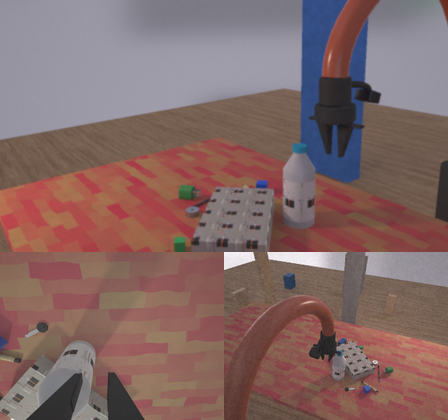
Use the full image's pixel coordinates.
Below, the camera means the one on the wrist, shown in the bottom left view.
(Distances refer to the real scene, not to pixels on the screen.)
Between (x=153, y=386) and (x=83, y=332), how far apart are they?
0.222m

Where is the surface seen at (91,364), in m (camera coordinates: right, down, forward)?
(-0.036, 0.050, 0.220)

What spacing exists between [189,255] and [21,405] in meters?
0.437

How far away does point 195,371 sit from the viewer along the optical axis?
1.022ft

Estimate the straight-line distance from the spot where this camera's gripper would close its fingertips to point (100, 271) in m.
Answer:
0.189

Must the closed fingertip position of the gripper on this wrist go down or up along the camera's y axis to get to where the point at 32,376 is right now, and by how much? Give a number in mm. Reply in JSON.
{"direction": "down", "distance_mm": 38}

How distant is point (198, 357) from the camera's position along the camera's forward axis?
0.299 metres

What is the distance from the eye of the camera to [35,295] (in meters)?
0.237

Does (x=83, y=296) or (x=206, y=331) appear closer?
(x=83, y=296)

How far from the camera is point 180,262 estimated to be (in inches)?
9.04

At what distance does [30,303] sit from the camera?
0.793ft

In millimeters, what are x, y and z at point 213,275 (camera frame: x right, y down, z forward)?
(192, -115, 239)

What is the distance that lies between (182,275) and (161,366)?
200 millimetres

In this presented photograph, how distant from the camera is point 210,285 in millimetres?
245

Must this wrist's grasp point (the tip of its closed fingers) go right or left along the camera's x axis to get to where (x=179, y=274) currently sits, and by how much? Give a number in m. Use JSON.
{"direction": "right", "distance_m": 0.142}

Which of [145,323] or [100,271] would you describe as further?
[145,323]

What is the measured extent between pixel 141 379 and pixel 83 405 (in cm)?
18.8

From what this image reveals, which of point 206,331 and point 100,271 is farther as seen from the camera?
point 206,331

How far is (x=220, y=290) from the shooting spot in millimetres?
249

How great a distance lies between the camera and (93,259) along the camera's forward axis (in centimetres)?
22.2

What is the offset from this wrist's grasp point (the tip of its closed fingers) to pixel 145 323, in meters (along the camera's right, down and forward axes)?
(0.086, -0.066, 0.143)

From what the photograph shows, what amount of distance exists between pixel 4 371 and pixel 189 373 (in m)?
0.439

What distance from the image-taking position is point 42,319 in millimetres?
252

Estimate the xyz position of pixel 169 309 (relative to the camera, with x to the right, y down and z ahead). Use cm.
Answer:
(11.7, -5.5, 25.7)
